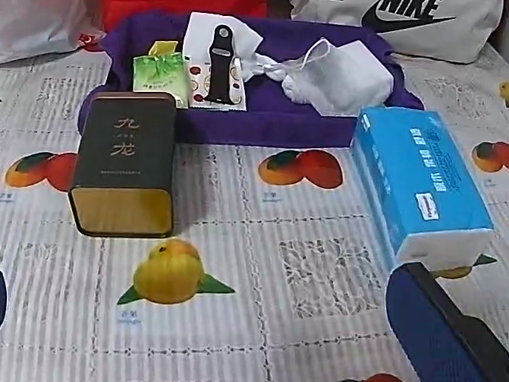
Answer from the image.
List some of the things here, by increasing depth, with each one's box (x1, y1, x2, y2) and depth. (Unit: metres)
blue box: [352, 107, 494, 272], 0.331 m
dark green box: [68, 92, 176, 237], 0.344 m
purple cloth: [78, 11, 423, 149], 0.449 m
green packet: [132, 52, 190, 109], 0.484 m
white drawstring pouch: [253, 39, 394, 117], 0.507 m

